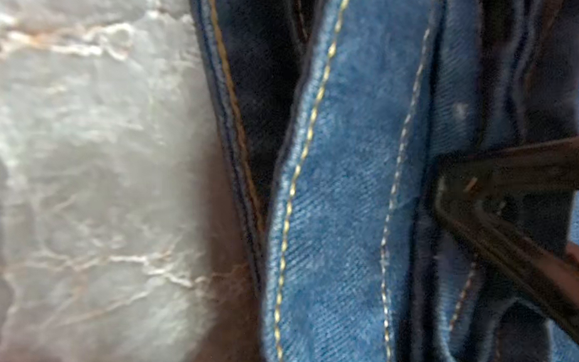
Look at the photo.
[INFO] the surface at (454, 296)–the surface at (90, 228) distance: 8.7 cm
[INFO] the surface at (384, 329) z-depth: 9.9 cm
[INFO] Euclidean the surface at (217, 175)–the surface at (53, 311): 3.8 cm
